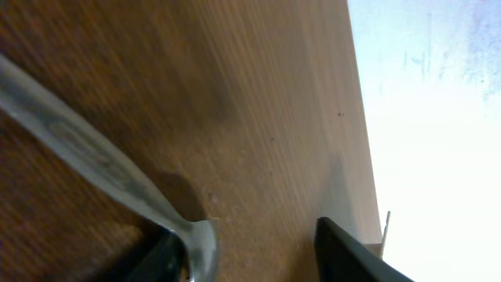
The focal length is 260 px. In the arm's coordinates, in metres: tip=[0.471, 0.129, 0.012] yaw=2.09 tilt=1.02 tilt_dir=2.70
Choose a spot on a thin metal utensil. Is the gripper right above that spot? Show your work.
Thin metal utensil: at (30, 104)
Going straight down, the gripper lands at: (206, 221)
Offset right in the image ≈ -0.061 m
Offset up in the image ≈ 0.040 m
Image right, in the arm's axes = (cos(yaw), sin(yaw)) = (cos(2.09), sin(2.09)) = (-0.496, 0.868)
Image up, in the arm's axes = (-sin(yaw), cos(yaw)) = (-0.868, -0.496)
Move = offset right × image right + offset up × image up = -0.061 × (-0.496, 0.868) + 0.040 × (-0.868, -0.496) = (-0.004, -0.073) m
New position = tip + move = (0.471, 0.129) + (-0.004, -0.073) = (0.467, 0.056) m
Distance to move = √((-0.004)² + (-0.073)²) = 0.073 m
Lined up (within 0.02 m)? 0.073 ≥ 0.02, so no
